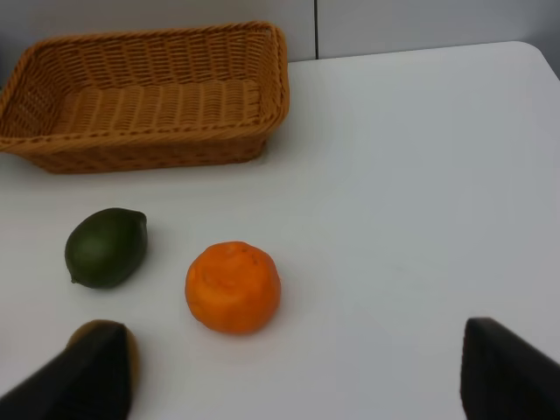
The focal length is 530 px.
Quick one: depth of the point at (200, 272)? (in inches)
Approx. 15.5 inches.
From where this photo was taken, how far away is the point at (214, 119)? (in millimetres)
Approx. 629 millimetres.
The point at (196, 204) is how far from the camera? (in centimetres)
Approx. 52.5 centimetres.
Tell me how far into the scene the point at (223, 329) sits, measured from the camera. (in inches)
Approx. 15.4 inches.
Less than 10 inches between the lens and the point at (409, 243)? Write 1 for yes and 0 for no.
0
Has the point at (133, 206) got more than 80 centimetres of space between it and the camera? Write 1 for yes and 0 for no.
0
